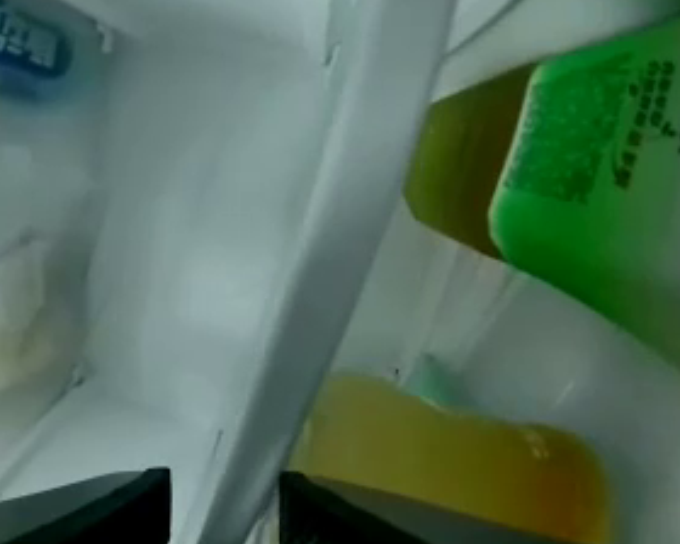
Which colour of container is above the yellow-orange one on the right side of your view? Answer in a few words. The green one
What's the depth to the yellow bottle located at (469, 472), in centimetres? I'd estimate 13.5 centimeters.
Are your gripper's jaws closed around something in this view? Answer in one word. No
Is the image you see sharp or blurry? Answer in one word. Blurry
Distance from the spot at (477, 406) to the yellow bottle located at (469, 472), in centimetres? Around 16.4 centimeters.
